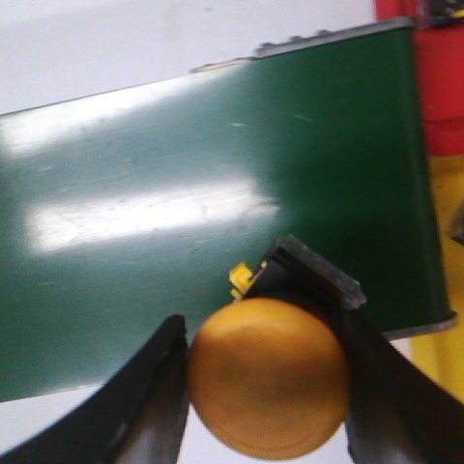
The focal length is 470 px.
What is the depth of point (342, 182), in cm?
24.0
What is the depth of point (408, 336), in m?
0.242
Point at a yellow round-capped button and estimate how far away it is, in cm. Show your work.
Location: (267, 372)
Opposite edges: (188, 378), (348, 378)
Size in pixels = 348 − 188 = 160 px
Actual size ≈ 3.3 cm
Distance from the camera = focal length × actual size / size in pixels = 470 × 3.3 / 160 = 9.7 cm
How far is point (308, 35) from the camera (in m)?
0.306
